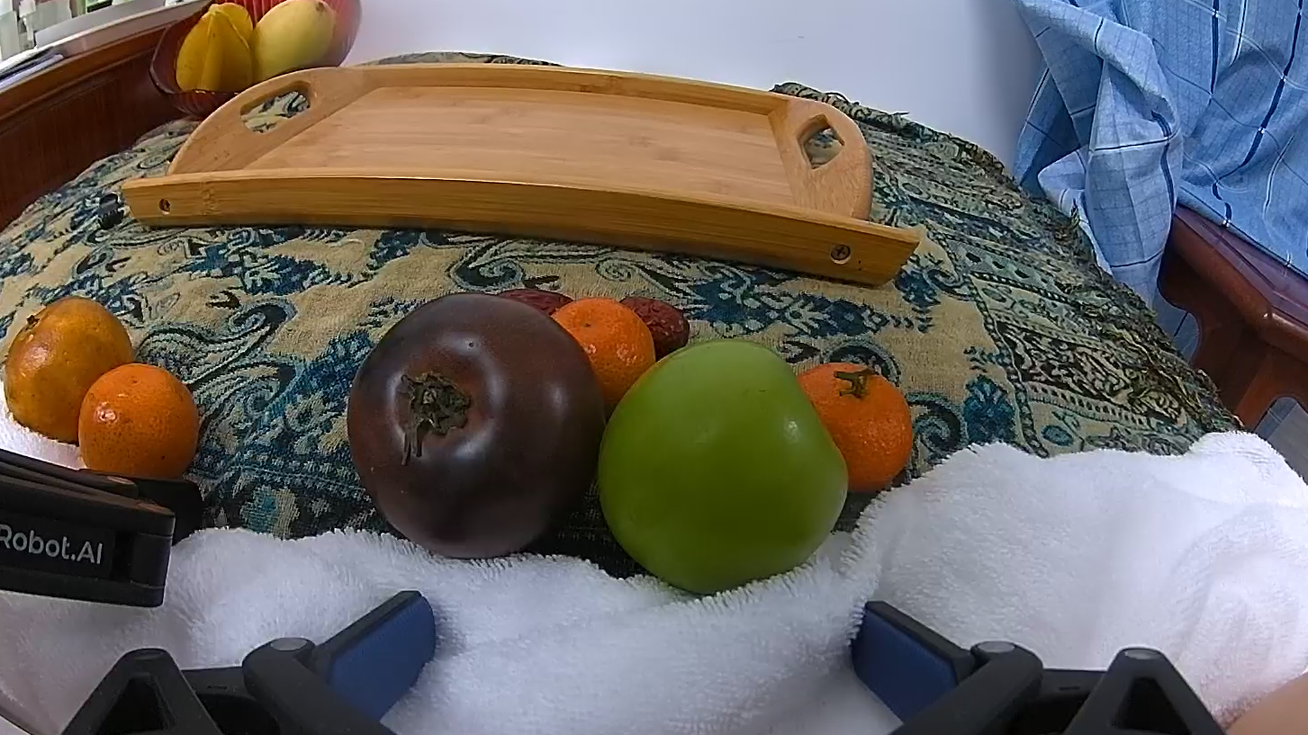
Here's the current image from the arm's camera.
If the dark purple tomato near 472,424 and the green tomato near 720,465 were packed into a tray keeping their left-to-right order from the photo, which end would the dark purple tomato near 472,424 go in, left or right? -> Left.
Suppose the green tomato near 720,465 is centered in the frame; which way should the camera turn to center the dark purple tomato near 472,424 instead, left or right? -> Left.
